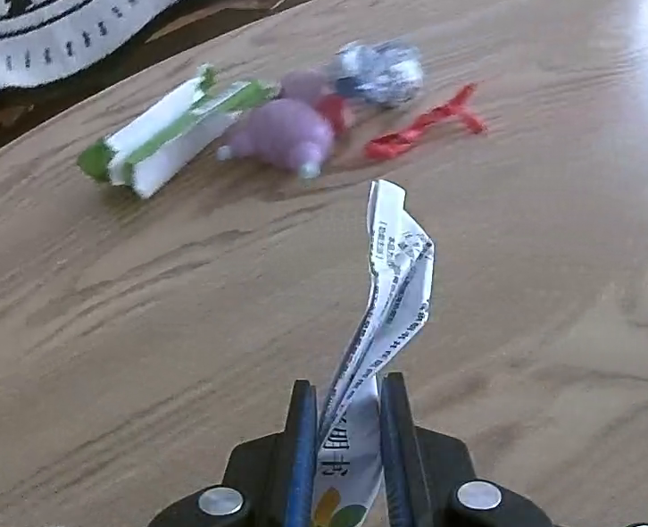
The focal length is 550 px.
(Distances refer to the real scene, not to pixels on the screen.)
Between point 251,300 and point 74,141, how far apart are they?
0.738 ft

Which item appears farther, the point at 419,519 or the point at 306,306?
the point at 306,306

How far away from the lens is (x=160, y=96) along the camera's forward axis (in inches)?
15.96

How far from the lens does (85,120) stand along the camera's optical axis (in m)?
0.405

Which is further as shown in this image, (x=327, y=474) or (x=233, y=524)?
(x=327, y=474)

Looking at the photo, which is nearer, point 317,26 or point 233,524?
point 233,524

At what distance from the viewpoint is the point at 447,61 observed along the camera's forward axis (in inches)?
14.91

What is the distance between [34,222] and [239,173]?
0.151 meters

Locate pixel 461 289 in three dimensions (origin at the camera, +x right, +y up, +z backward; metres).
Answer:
(0.067, -0.013, -0.263)

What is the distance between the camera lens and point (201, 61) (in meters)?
0.427

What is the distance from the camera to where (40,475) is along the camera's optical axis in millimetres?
233

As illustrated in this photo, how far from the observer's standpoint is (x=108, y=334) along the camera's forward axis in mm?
278

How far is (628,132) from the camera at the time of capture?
12.25 inches

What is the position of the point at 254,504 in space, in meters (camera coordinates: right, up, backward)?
(-0.010, -0.036, -0.076)

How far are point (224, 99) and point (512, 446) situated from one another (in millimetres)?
259

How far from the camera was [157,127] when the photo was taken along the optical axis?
0.323 meters

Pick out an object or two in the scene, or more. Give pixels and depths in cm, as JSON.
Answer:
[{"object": "green-and-white carton", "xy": [170, 131], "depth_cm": 32.2}, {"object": "red strip", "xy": [414, 132], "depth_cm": 32.5}, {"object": "crumpled white paper wrapper", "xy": [385, 296], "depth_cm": 13.3}, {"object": "wooden table", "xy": [72, 341], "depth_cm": 27.8}]

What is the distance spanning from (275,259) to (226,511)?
8.76 inches
